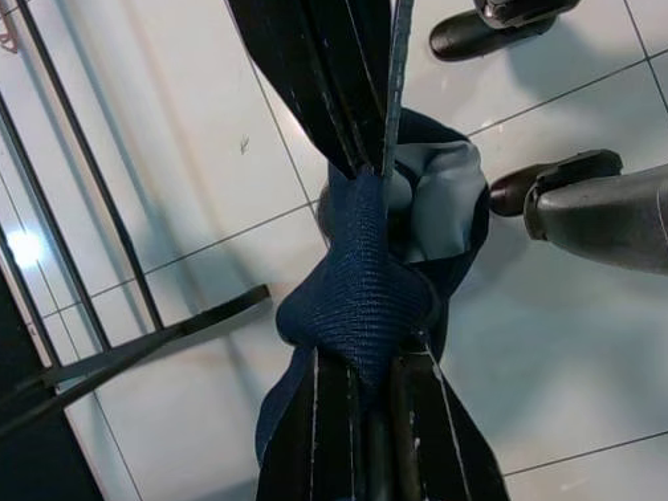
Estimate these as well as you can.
Input: Estimate the distance between the camera and the point at (200, 383). Report lengths in m.
Output: 0.970 m
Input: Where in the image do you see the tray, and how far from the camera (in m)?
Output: Can't see any tray
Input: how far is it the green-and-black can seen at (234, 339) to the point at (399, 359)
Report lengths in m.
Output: Not visible
Input: In the actual world, the point at (162, 281) is how far from the point at (207, 113), in m?
Output: 0.307 m
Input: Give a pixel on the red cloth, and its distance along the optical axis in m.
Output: Not in view
